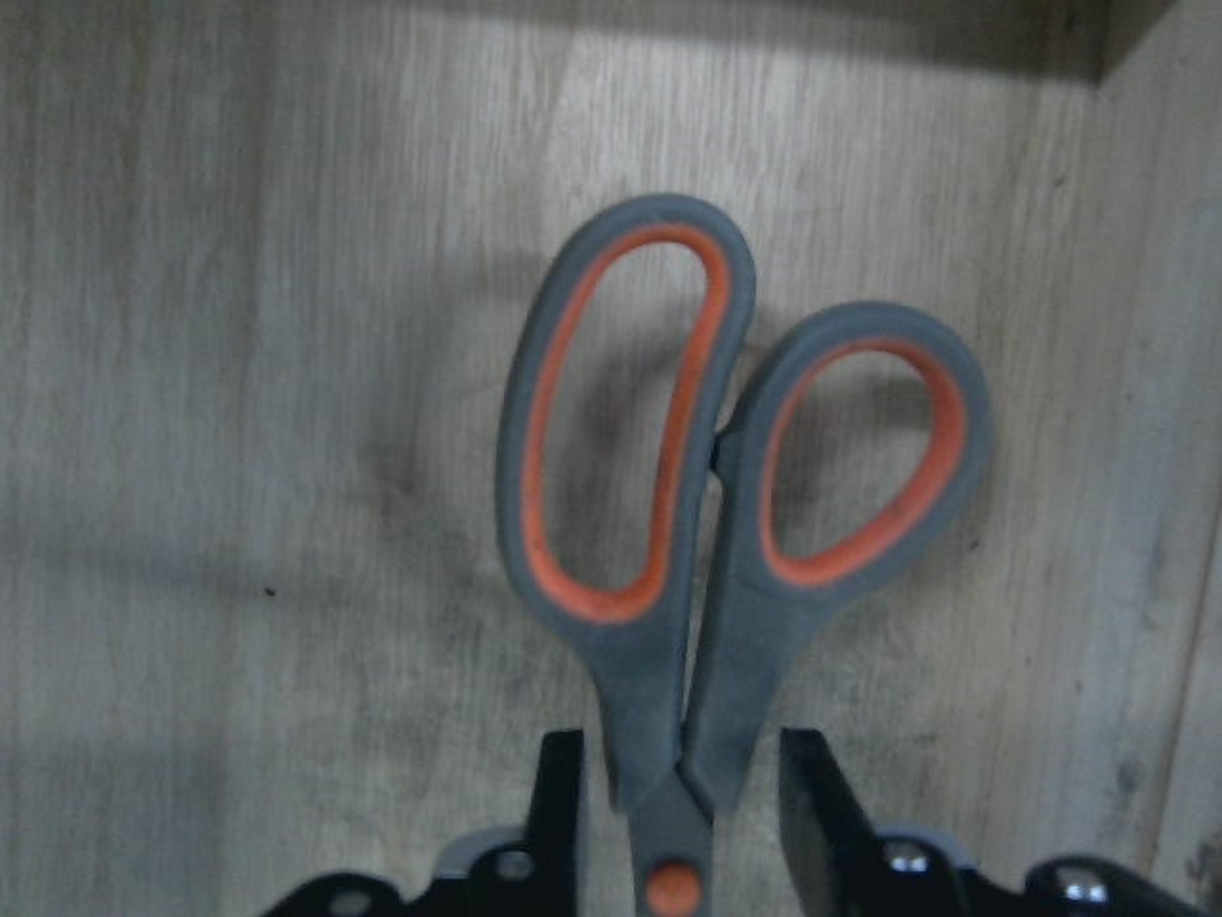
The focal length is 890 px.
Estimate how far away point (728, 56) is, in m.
0.157
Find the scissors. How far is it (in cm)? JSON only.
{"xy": [676, 763], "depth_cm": 16.5}
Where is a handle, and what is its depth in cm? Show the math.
Pixel: (631, 631)
Endpoints: (497, 474), (697, 508)
Span in the image = sqrt((697 - 497)^2 + (508 - 474)^2) = 203 px
True span: about 3.5 cm
Distance = focal length * true span / span in the image = 890 * 3.5 / 203 = 15.3 cm
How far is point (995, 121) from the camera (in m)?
0.160
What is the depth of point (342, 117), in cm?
15.7
